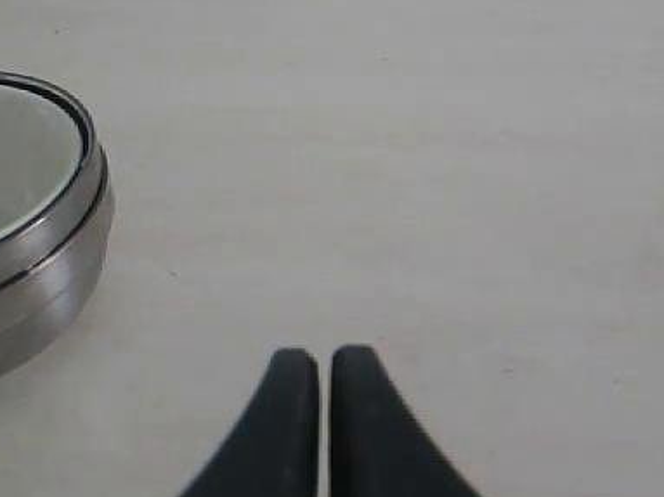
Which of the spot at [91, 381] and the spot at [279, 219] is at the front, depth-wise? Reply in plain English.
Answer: Going with the spot at [91, 381].
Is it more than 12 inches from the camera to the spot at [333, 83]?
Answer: Yes.
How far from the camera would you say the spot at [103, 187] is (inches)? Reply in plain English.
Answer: Estimated at 12.9 inches.
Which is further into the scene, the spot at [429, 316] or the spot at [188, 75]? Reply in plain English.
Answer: The spot at [188, 75], it's more distant.
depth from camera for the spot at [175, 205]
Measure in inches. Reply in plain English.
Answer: I'd estimate 16.8 inches.
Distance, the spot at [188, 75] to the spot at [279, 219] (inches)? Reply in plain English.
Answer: The distance is about 6.2 inches.
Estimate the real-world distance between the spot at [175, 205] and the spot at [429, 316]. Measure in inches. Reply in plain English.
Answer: It comes to 5.6 inches.
